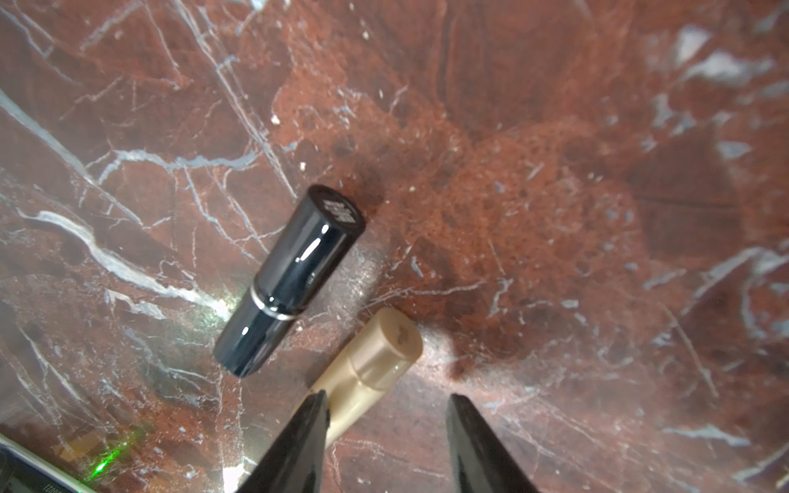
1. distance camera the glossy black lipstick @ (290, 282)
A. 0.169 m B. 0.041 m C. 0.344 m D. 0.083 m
D.
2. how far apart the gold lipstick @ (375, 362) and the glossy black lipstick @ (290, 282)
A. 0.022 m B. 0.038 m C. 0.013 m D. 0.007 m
B.
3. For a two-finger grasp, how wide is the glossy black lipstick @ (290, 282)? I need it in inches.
0.7 in
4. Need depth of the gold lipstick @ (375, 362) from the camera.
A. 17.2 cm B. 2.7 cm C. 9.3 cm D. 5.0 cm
C.
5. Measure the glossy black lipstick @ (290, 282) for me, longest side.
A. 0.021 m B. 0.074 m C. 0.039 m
B.
